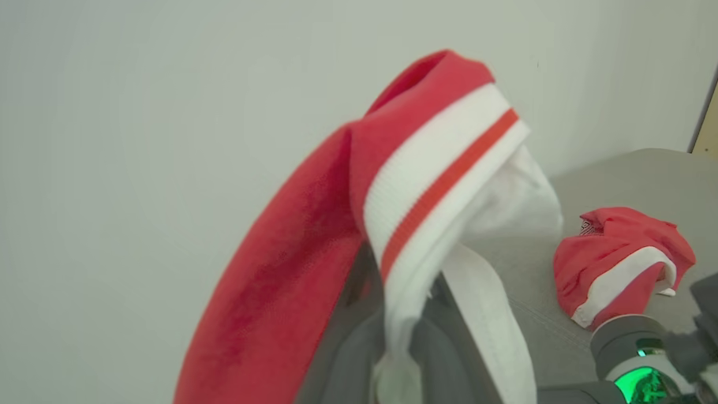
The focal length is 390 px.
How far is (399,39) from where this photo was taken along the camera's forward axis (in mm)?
536

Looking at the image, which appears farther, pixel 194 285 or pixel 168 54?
pixel 194 285

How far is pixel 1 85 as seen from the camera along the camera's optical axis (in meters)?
0.34

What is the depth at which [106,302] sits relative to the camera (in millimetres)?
462

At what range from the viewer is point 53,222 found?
1.313ft

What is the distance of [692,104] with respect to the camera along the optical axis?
1.35 meters

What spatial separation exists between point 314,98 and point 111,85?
0.21 metres

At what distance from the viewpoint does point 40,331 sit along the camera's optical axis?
0.43 meters

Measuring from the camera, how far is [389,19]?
1.692ft

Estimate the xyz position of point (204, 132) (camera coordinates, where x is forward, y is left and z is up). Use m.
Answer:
(0.446, 0.169, 0.078)

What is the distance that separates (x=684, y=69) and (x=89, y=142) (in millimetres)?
1626

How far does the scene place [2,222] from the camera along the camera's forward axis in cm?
37.7

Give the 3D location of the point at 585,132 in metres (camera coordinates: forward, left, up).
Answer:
(0.934, -0.587, 0.179)

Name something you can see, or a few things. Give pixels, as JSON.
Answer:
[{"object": "garment", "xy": [284, 277]}]

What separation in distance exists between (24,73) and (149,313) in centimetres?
29.1

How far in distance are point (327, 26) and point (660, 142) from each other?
1.40 meters

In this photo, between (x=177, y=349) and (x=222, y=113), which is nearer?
(x=222, y=113)
